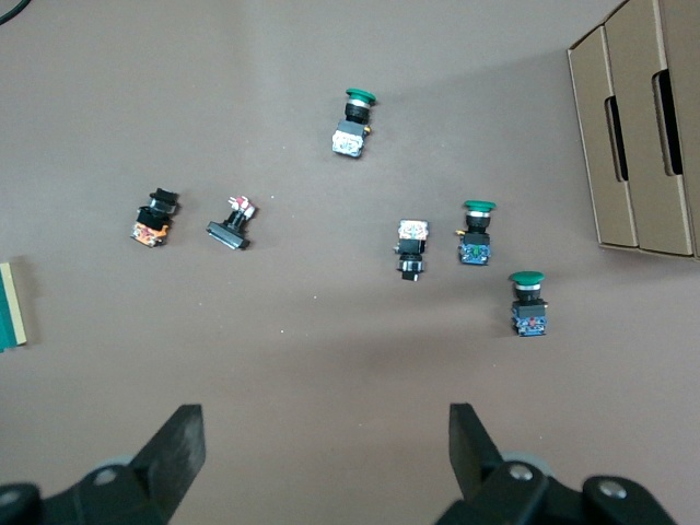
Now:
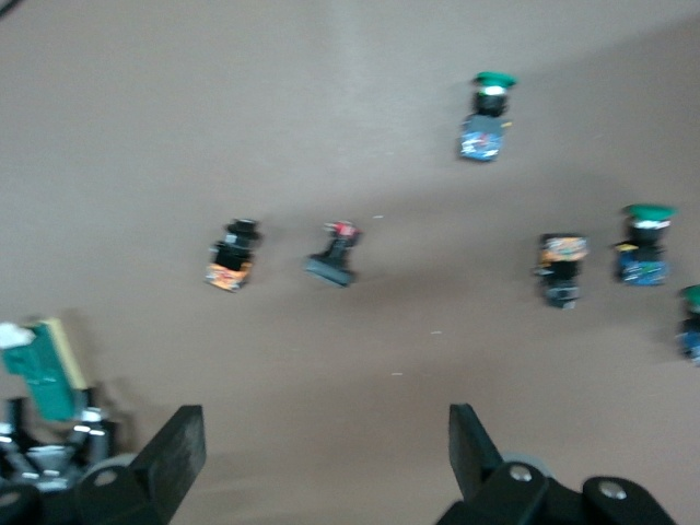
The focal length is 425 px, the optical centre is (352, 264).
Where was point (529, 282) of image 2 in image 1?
[389, 259]
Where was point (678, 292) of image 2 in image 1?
[509, 275]
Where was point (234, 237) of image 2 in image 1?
[155, 202]
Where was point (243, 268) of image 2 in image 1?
[161, 228]
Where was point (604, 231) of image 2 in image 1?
[447, 221]
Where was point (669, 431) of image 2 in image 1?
[507, 399]
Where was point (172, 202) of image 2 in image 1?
[114, 173]
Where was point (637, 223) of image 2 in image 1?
[468, 212]
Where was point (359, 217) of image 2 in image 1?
[257, 196]
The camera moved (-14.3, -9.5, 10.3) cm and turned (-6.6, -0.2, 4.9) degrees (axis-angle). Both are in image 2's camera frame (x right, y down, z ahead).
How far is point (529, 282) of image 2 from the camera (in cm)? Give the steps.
In image 1: (389, 259)
Lens distortion: small
Corrected for the turn = (389, 259) rotated by (6.6, 0.2, -4.9) degrees = (388, 207)
Shift in x = 388 - 529 = -141 px
Pixels from centre = 388 - 352 = 36 px
Depth = (focal length × move right - pixels from centre × move ahead) / shift = (425 × (-14.3) - 36 × 10.3) / (-141) = (-6077.5 - 370.8) / (-141) = -6448.3 / (-141) = 45.7 cm
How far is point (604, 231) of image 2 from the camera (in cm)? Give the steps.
In image 1: (447, 221)
Lens distortion: small
Corrected for the turn = (447, 221) rotated by (6.6, 0.2, -4.9) degrees = (444, 162)
Shift in x = 444 - 604 = -160 px
Pixels from centre = 444 - 352 = 92 px
Depth = (focal length × move right - pixels from centre × move ahead) / shift = (425 × (-14.3) - 92 × 10.3) / (-160) = (-6077.5 - 947.6) / (-160) = -7025.1 / (-160) = 43.9 cm
